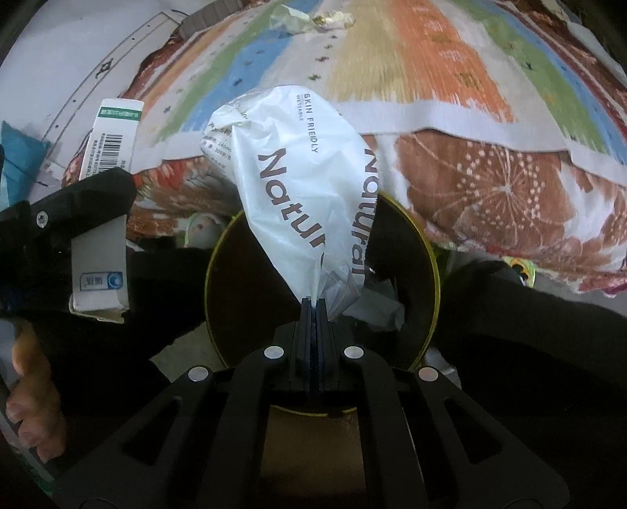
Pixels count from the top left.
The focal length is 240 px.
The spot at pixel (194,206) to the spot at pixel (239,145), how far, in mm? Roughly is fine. 326 mm
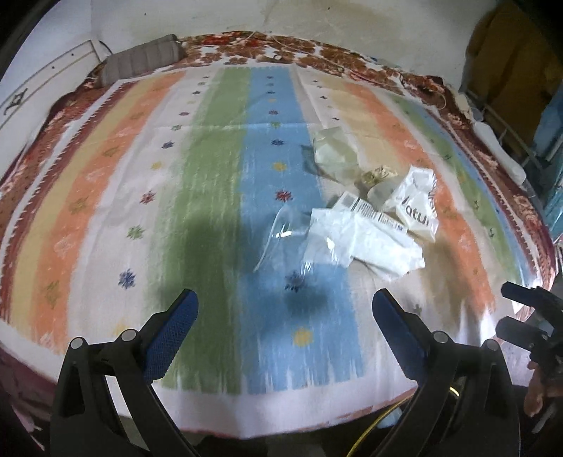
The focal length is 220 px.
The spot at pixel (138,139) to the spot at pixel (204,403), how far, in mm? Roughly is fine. 431 mm
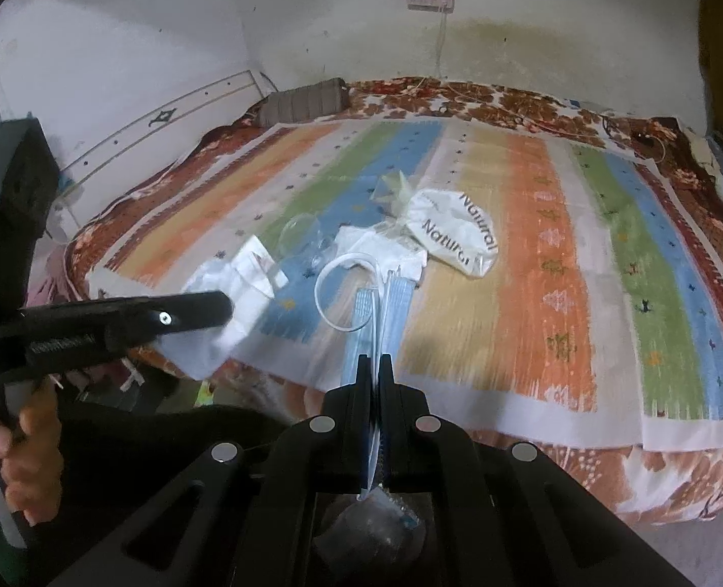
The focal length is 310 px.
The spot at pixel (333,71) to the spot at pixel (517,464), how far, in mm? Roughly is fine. 1565 mm
